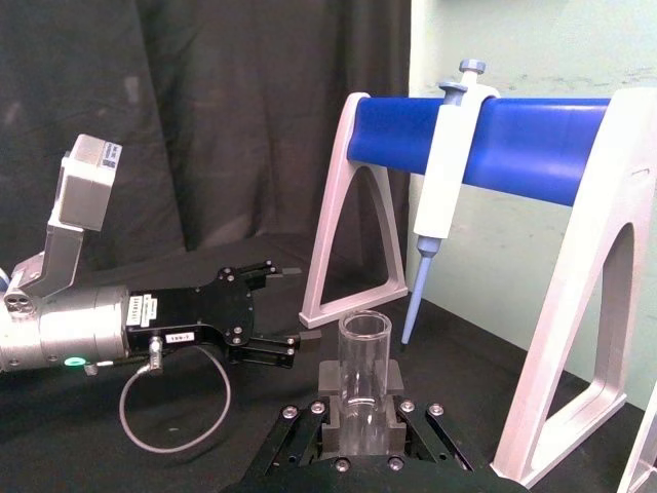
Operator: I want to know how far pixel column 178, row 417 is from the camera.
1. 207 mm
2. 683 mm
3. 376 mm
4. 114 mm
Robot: 3. 376 mm
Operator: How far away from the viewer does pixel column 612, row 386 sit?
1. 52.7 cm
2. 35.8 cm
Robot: 2. 35.8 cm
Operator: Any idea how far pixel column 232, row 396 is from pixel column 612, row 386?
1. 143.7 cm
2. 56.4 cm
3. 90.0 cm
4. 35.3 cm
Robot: 4. 35.3 cm
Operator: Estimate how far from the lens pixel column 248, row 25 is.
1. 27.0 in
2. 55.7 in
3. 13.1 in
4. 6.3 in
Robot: 1. 27.0 in
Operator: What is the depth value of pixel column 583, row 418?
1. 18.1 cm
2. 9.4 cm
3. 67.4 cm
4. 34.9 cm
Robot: 4. 34.9 cm
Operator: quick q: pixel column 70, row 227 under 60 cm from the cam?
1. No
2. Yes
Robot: 2. Yes
